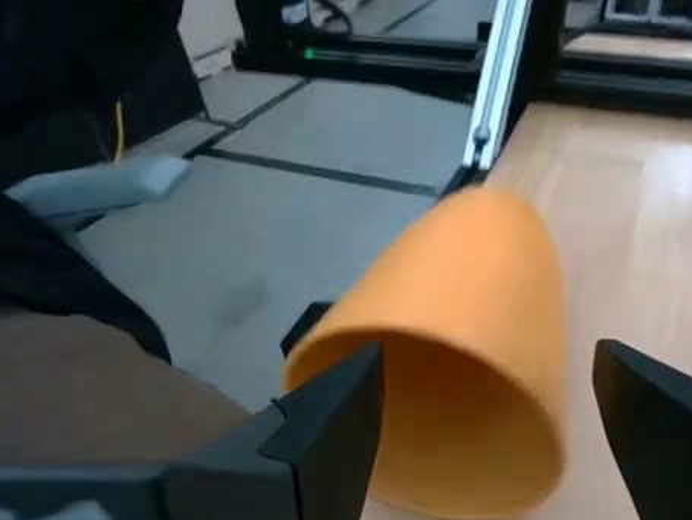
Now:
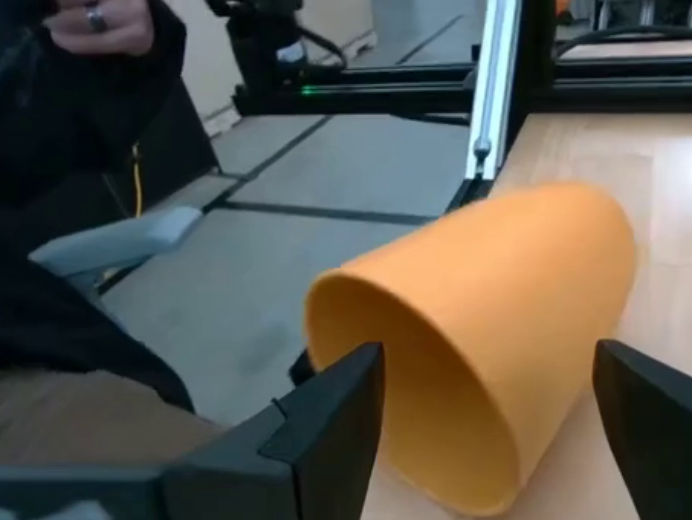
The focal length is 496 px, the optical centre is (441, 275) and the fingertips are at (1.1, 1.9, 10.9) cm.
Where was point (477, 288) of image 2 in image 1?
[477, 292]
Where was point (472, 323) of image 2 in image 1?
[470, 327]
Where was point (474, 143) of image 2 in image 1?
[474, 130]
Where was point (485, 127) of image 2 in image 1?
[486, 116]
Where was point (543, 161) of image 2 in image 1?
[538, 155]
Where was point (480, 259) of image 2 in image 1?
[480, 264]
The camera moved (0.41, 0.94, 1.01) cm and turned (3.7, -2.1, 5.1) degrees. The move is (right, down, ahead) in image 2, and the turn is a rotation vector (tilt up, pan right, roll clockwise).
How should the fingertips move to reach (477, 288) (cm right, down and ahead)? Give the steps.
Match in image 1: (477, 292)
Lens distortion: small
Corrected for the turn = (477, 292) rotated by (-3.7, 2.1, -5.1) degrees = (498, 320)
Disparity in y = 320 - 288 = 32 px
Pixels from centre = 320 - 275 = 45 px
Depth = (focal length * move down - pixels from centre * move ahead) / disparity = (496 * 0.94 - 45 * 1.01) / 32 = (466.24 - 45.45) / 32 = 420.79 / 32 = 13.1 cm
Right of the camera = (x - centre x) * depth / focal length = (477 - 441) * 13.1 / 496 = 1.0 cm
Down from the camera = (y - centre y) * depth / focal length = (288 - 275) * 13.1 / 496 = 0.3 cm
From the fingertips = (right, down, depth) - fingertips = (1.0, 0.3, 13.1) - (1.1, 1.9, 10.9) = (-0.1, -1.6, 2.2) cm
Between the fingers? no
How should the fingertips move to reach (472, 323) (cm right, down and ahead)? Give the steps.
Match in image 1: (470, 327)
Lens distortion: small
Corrected for the turn = (470, 327) rotated by (-3.7, 2.1, -5.1) degrees = (495, 356)
Disparity in y = 356 - 323 = 33 px
Pixels from centre = 356 - 275 = 81 px
Depth = (focal length * move down - pixels from centre * move ahead) / disparity = (496 * 0.94 - 81 * 1.01) / 33 = (466.24 - 81.81) / 33 = 384.43 / 33 = 11.6 cm
Right of the camera = (x - centre x) * depth / focal length = (472 - 441) * 11.6 / 496 = 0.7 cm
Down from the camera = (y - centre y) * depth / focal length = (323 - 275) * 11.6 / 496 = 1.1 cm
From the fingertips = (right, down, depth) - fingertips = (0.7, 1.1, 11.6) - (1.1, 1.9, 10.9) = (-0.4, -0.8, 0.7) cm
Between the fingers? maybe
